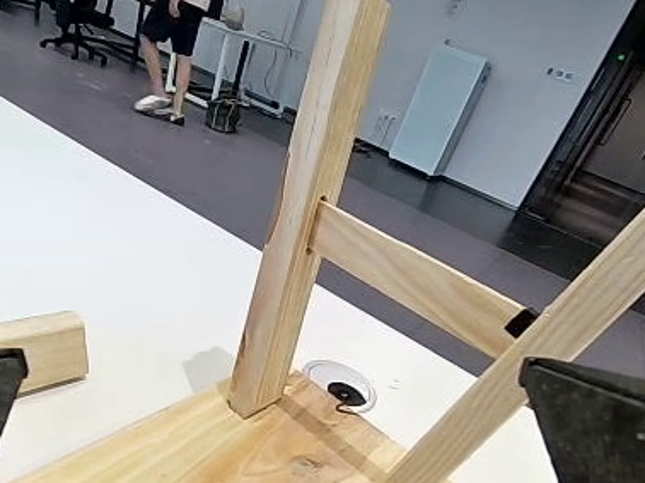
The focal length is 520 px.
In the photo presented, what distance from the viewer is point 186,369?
32.6 cm

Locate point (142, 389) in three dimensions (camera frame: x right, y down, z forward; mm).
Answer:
(-107, 88, 291)

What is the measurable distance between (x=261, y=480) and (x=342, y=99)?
183 millimetres

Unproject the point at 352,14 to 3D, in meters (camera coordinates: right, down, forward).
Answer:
(0.011, -0.093, 0.237)

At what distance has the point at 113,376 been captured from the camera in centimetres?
29.3

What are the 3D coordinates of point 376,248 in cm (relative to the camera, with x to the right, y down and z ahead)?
(2.6, 0.4, 25.5)

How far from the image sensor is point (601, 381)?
0.255 ft

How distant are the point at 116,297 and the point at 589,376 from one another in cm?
35.5

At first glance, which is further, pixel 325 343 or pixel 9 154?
pixel 9 154

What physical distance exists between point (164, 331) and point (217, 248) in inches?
6.99

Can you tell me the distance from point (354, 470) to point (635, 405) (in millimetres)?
224

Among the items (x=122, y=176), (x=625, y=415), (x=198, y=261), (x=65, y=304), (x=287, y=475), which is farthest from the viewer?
(x=122, y=176)

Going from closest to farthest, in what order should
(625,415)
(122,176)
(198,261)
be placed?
1. (625,415)
2. (198,261)
3. (122,176)

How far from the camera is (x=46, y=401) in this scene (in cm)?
25.5

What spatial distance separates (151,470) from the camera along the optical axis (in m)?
0.22

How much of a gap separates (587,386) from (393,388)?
0.33m

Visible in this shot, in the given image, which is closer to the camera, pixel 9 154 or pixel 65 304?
pixel 65 304

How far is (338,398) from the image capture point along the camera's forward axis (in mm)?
356

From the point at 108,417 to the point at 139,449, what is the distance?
4.6 cm

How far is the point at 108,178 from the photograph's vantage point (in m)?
0.59

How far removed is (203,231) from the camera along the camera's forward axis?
551mm

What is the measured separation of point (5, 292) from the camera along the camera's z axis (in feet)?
1.09

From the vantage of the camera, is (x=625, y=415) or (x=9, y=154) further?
(x=9, y=154)
